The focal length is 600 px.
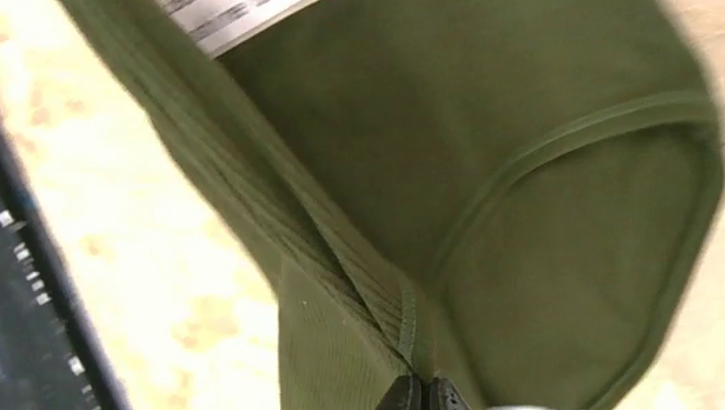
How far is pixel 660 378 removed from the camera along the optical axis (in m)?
0.21

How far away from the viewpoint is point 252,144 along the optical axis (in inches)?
6.01

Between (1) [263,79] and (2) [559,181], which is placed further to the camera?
(1) [263,79]

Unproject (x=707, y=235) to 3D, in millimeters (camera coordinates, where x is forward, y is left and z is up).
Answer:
(186, -115, -10)

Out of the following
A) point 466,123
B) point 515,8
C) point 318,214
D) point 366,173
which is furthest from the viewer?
point 366,173

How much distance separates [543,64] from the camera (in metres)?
0.19

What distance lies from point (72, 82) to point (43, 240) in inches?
3.80

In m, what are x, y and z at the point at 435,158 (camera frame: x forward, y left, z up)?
(0.218, -0.027, 0.017)

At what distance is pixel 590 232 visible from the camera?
20.2cm

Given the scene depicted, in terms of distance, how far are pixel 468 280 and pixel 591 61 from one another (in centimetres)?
9.2

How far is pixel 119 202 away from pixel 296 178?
17.2cm

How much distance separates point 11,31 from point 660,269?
28.9cm

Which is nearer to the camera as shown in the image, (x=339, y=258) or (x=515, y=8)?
(x=339, y=258)

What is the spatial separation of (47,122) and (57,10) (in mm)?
54

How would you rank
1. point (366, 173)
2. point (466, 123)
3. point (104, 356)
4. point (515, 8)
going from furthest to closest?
point (104, 356) → point (366, 173) → point (466, 123) → point (515, 8)

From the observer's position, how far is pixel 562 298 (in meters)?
0.21

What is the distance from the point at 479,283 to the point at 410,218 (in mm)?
36

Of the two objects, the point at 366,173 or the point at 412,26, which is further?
the point at 366,173

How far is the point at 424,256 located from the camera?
9.08 inches

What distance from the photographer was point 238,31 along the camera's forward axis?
23.6 cm

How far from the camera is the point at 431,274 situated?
0.23m

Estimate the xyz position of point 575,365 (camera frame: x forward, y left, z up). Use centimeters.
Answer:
(22.0, -8.2, -6.2)

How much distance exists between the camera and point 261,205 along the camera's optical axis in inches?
6.07
